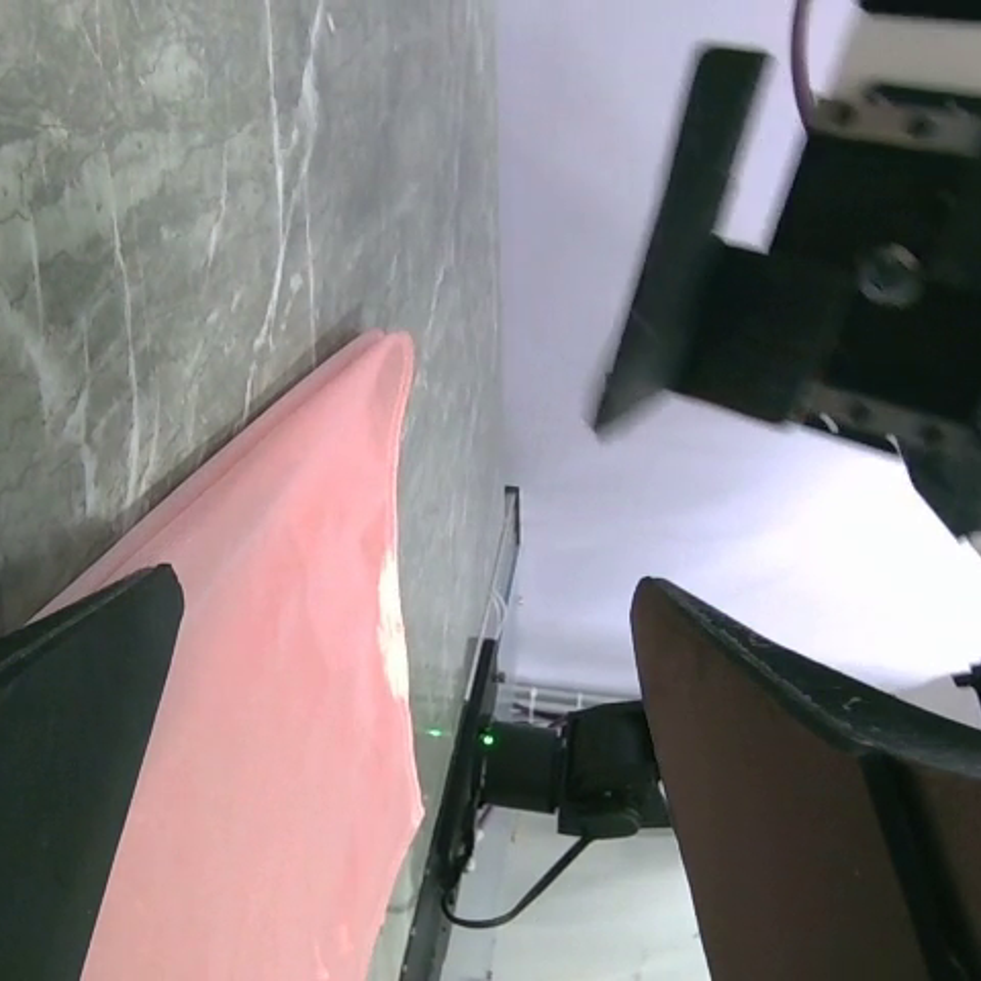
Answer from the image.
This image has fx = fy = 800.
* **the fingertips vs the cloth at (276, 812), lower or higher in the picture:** higher
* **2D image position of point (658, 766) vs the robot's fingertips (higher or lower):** lower
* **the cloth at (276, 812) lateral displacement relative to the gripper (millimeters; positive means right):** -41
